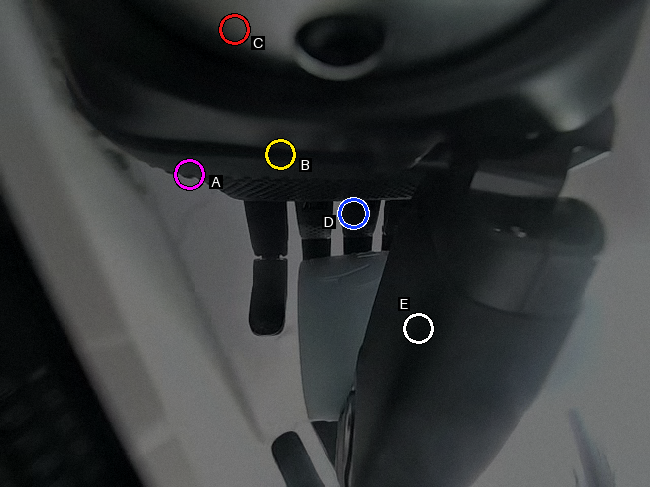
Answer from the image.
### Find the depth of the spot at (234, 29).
4.1 centimetres

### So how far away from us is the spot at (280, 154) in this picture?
5.5 centimetres

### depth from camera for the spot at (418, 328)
6.1 centimetres

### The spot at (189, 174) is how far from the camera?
6.5 centimetres

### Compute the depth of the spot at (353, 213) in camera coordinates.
14.7 centimetres

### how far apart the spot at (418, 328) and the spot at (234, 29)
5.7 centimetres

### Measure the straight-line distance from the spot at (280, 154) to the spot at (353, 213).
9.4 centimetres

